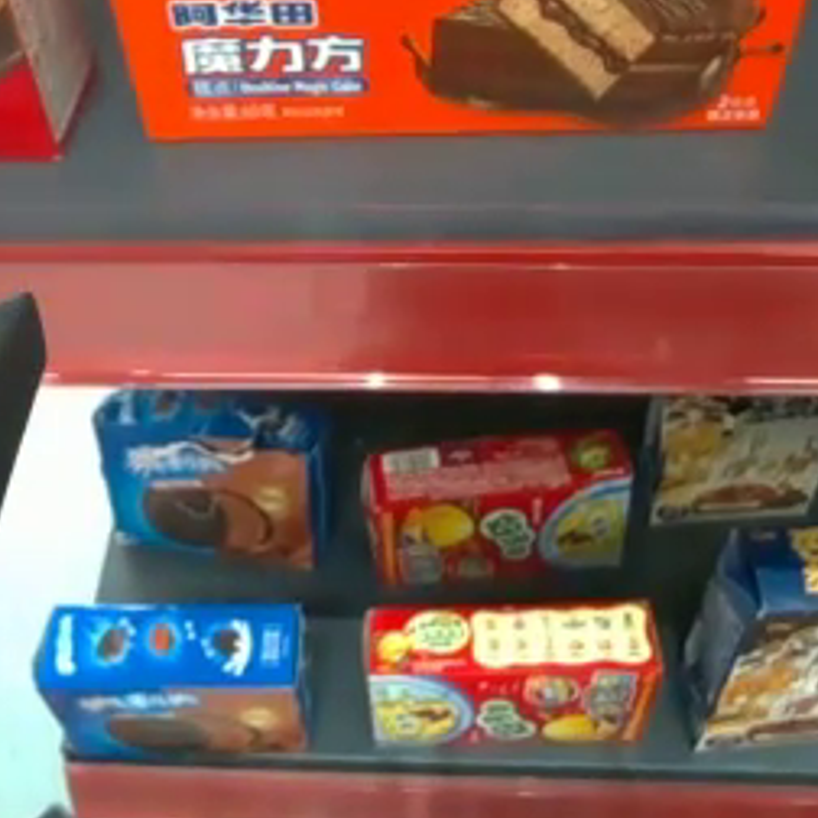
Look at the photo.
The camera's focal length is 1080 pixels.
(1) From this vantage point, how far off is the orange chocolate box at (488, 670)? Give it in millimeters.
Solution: Close to 539 mm.
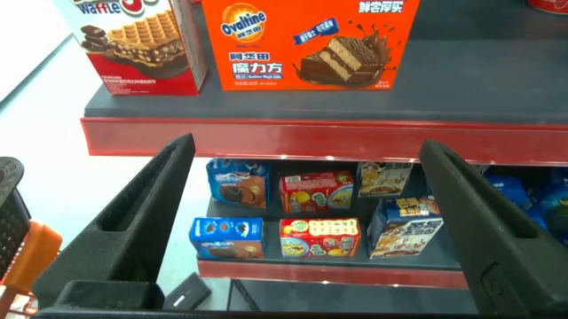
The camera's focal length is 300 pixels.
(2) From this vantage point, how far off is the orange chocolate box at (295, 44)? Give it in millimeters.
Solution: Close to 251 mm.
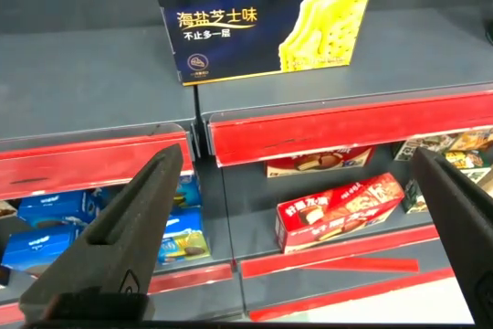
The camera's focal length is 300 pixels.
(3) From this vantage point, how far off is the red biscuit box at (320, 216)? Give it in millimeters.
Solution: Close to 500 mm.
